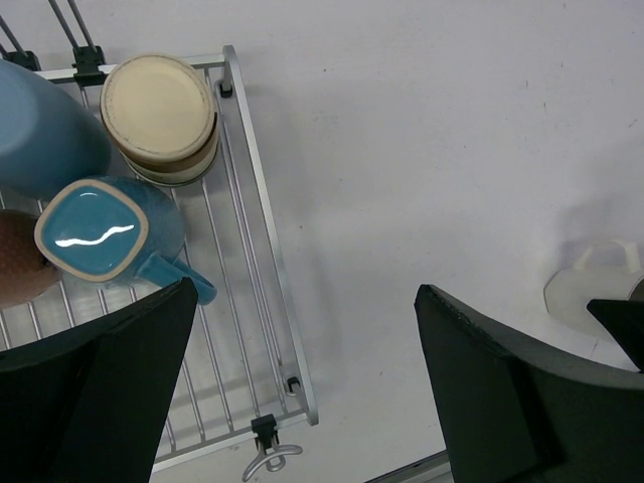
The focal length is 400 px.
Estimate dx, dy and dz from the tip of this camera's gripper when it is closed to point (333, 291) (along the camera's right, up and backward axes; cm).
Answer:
(1.9, -3.1, -25.6)

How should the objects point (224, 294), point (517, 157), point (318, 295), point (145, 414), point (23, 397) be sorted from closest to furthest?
point (23, 397) < point (145, 414) < point (224, 294) < point (318, 295) < point (517, 157)

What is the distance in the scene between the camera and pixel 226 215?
0.374 metres

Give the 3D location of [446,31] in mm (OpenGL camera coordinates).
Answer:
(141, 239, -439)

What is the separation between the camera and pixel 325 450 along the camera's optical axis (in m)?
0.404

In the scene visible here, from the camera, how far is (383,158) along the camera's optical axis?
41.9cm

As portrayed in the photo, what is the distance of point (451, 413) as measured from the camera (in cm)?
11.0

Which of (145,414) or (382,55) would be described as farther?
(382,55)

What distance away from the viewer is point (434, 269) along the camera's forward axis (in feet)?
1.437

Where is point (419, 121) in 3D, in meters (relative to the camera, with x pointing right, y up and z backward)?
(0.108, 0.135, -0.430)

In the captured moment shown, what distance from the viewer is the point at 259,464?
0.869 feet

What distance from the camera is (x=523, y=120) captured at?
471 mm

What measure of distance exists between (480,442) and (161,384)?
0.091 metres

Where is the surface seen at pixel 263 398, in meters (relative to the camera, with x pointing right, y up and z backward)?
(-0.056, -0.152, -0.386)

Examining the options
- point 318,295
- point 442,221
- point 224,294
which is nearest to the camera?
point 224,294

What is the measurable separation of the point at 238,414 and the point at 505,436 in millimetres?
346

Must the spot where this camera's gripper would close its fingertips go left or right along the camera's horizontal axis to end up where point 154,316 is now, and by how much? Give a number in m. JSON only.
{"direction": "left", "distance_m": 0.043}

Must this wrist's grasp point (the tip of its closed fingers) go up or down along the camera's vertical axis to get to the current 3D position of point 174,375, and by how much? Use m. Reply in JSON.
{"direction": "down", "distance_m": 0.027}

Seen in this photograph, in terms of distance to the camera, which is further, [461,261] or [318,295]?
[461,261]

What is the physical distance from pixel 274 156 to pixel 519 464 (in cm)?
34.8

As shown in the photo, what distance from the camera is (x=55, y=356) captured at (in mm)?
78

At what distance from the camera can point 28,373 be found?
2.65 inches

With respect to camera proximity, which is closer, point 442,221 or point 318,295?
point 318,295

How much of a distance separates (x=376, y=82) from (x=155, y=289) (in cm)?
30.4

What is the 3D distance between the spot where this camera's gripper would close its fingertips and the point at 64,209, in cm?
14.3

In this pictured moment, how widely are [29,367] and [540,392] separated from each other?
8.9cm

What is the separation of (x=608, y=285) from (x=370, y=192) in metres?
0.255
